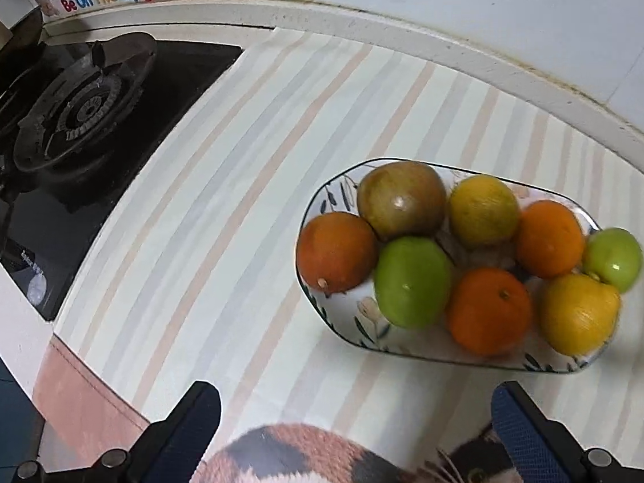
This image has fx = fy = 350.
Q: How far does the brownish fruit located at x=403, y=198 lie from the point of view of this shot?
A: About 0.225m from the camera.
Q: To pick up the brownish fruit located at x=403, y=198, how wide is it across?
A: About 0.063m, judging by the image.
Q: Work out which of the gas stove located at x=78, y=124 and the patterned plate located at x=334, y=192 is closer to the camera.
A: It looks like the patterned plate is nearer.
